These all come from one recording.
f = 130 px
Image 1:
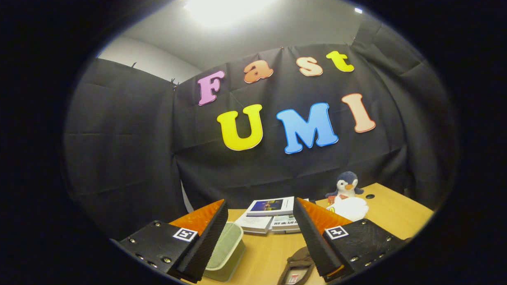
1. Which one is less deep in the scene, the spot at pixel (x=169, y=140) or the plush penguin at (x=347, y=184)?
The plush penguin at (x=347, y=184)
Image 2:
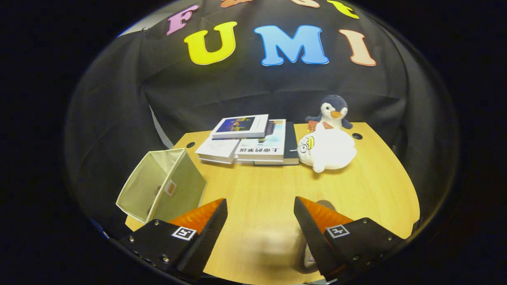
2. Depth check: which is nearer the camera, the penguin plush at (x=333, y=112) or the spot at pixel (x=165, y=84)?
The penguin plush at (x=333, y=112)
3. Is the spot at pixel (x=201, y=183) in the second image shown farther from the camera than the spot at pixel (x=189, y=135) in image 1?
No
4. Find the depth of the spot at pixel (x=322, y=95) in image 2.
610 millimetres
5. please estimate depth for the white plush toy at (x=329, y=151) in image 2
350 millimetres
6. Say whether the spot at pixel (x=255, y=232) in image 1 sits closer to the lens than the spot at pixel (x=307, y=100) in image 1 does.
Yes
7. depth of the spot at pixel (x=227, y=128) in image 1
941 millimetres
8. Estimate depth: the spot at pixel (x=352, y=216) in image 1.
312 millimetres
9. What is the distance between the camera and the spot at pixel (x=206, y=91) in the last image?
718 millimetres
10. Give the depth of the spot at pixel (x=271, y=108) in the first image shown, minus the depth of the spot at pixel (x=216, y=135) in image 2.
315 millimetres
